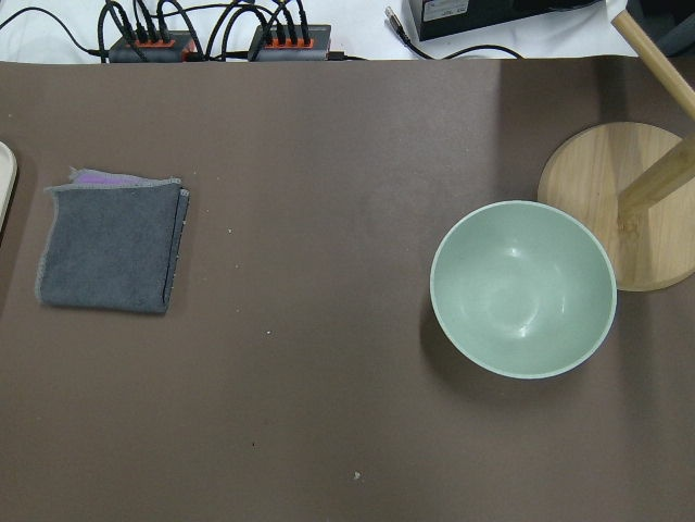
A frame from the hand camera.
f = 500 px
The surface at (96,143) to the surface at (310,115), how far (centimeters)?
21.6cm
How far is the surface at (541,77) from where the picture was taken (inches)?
Around 18.6in.
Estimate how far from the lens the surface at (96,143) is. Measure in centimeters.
50.1cm, roughly.
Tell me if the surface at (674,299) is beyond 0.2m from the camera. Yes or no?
Yes
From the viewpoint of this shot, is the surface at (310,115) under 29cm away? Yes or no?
No
